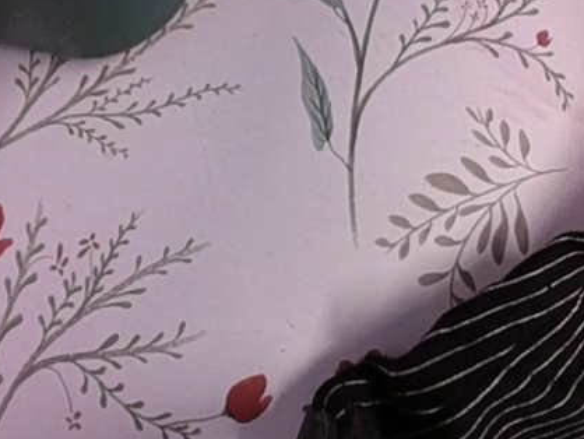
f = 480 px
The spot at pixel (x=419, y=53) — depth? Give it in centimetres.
Around 11.5 cm.
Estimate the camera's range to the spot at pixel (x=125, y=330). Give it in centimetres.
Looks like 10.1 cm.
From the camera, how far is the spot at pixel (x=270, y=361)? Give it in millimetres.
102 mm from the camera.
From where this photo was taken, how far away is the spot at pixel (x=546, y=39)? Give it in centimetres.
Roughly 12.0 cm.
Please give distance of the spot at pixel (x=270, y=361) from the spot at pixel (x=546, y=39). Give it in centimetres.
I get 11.7 cm.
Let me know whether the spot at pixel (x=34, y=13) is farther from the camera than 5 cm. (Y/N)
Y
